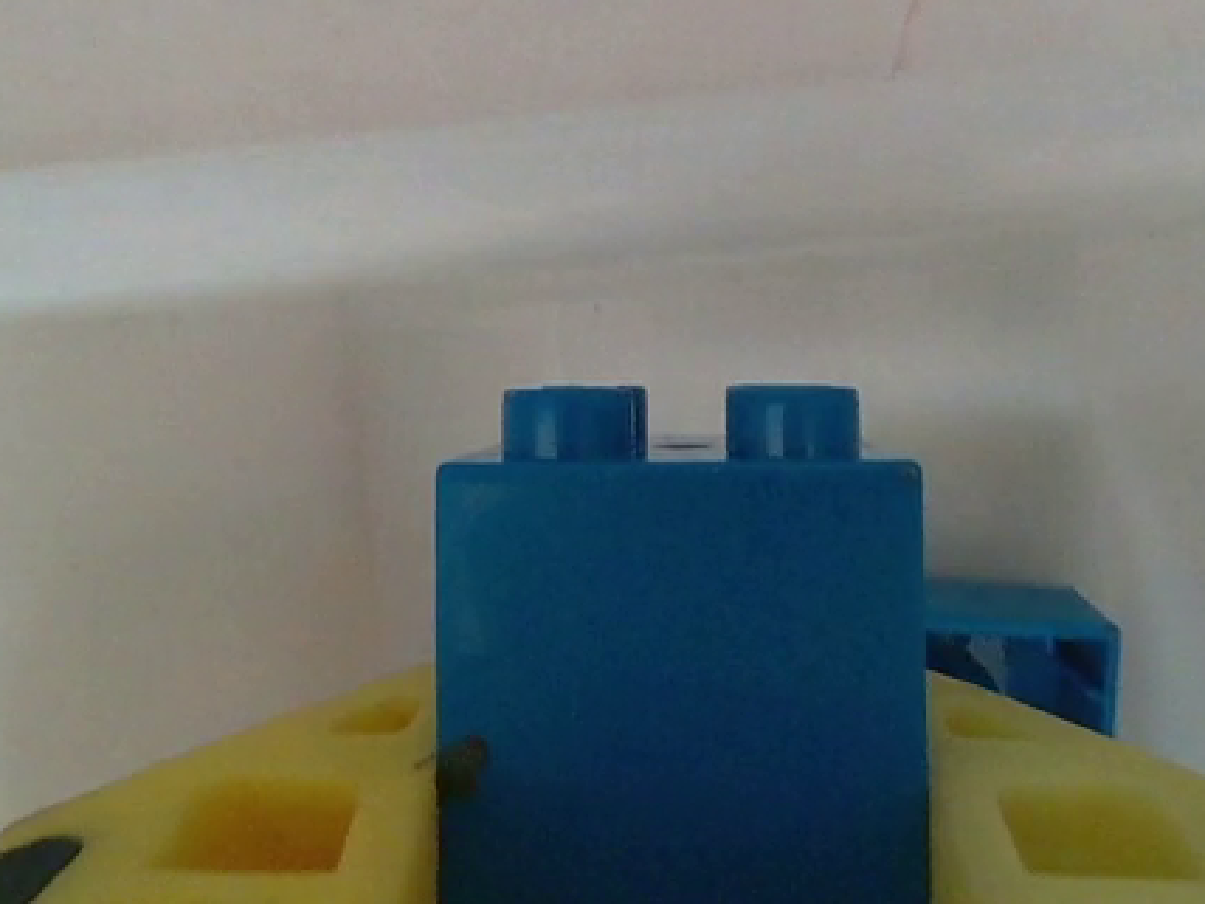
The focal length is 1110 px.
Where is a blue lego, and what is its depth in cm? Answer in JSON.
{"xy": [682, 682], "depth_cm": 7.1}
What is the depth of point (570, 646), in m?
0.07
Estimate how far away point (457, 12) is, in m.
0.15
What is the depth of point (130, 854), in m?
0.06
